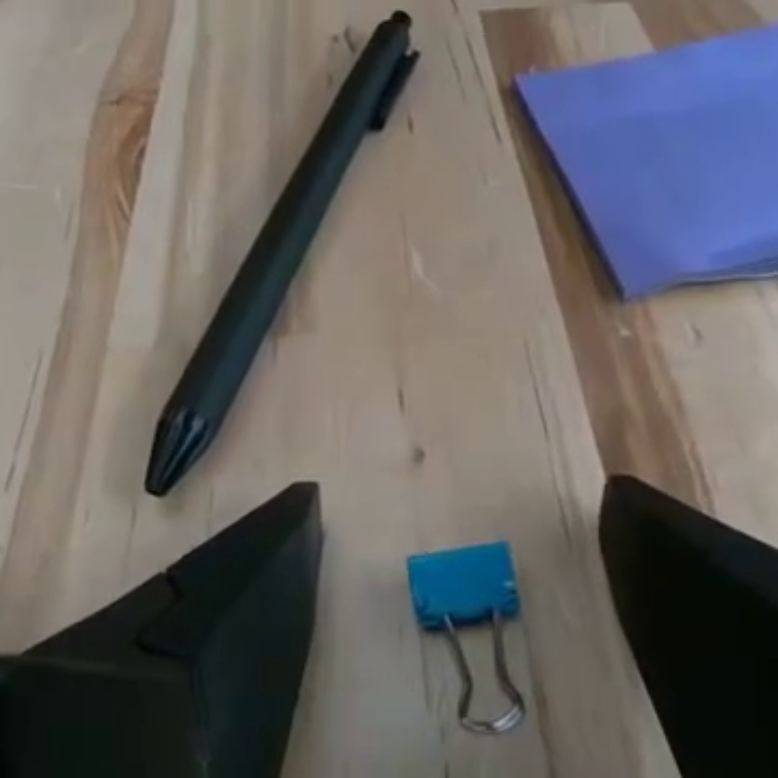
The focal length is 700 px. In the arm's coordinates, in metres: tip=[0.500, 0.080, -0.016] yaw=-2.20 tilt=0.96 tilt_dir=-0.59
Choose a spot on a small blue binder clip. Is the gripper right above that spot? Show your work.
Small blue binder clip: at (448, 597)
Going straight down, the gripper lands at: (475, 510)
Error right in the image ≈ -0.005 m
Error up in the image ≈ -0.017 m
Image right, in the arm's axes = (cos(yaw), sin(yaw)) = (cos(-2.20), sin(-2.20)) = (-0.589, -0.808)
Image up, in the arm's axes = (-sin(yaw), cos(yaw)) = (0.808, -0.589)
Move = error right × image right + error up × image up = -0.005 × (-0.589, -0.808) + (-0.017) × (0.808, -0.589) = (-0.011, 0.014) m
Target = tip + move = (0.500, 0.080) + (-0.011, 0.014) = (0.489, 0.094) m
Distance to move = √((-0.011)² + 0.014²) = 0.018 m
Lined up (within 0.02 m)? 0.018 < 0.02, so yes
